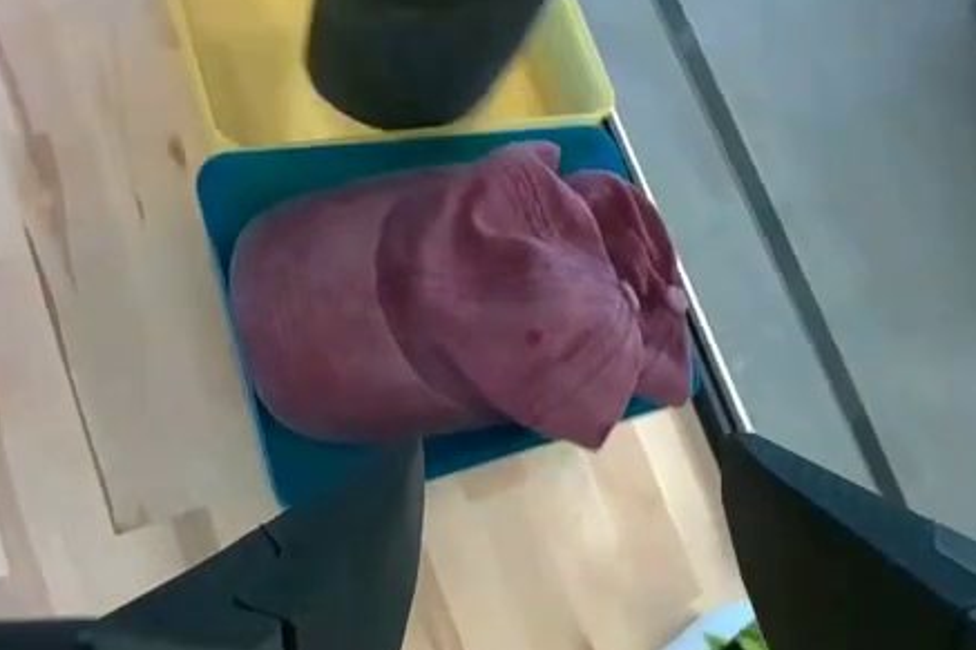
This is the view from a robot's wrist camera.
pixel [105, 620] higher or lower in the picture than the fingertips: Lower
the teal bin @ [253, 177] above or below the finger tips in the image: Above
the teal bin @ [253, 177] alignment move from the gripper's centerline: 16 centimetres left, 1 centimetre up
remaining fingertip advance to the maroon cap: 25 centimetres
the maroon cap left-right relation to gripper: Left
